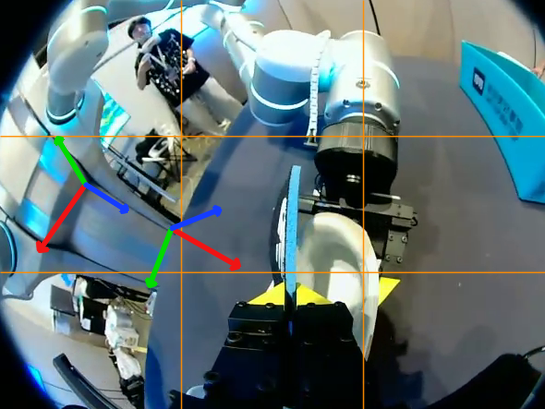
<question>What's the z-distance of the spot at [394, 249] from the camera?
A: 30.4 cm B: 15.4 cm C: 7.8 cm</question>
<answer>B</answer>
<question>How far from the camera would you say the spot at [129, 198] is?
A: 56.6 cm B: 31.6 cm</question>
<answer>A</answer>
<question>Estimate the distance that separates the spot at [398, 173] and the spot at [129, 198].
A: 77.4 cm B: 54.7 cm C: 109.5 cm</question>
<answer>A</answer>
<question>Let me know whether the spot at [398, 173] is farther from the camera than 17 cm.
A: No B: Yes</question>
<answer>B</answer>
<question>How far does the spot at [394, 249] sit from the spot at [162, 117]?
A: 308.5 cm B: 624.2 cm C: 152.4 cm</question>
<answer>A</answer>
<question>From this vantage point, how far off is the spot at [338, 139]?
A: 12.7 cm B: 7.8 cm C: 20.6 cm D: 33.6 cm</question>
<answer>A</answer>
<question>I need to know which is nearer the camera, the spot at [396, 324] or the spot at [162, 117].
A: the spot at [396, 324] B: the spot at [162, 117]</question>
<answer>A</answer>
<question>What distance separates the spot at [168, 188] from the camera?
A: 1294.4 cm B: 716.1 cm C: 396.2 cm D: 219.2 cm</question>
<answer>D</answer>
